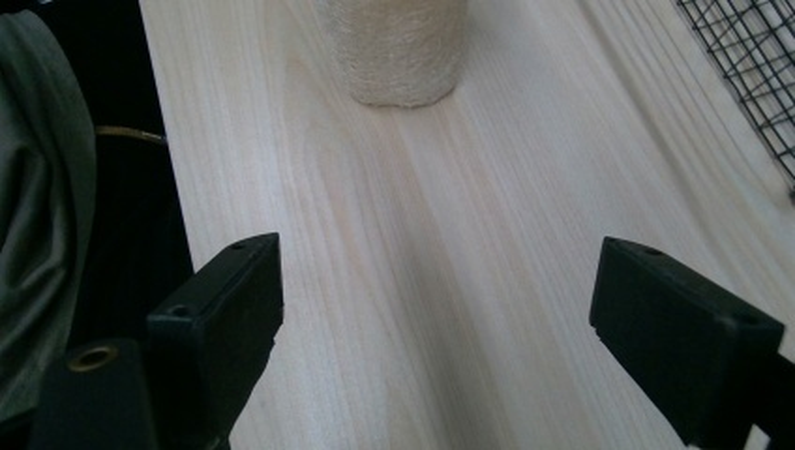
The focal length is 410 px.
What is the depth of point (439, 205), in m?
0.17
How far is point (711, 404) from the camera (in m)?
0.07
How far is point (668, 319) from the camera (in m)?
0.07
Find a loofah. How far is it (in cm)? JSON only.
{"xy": [396, 38], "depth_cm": 14.4}
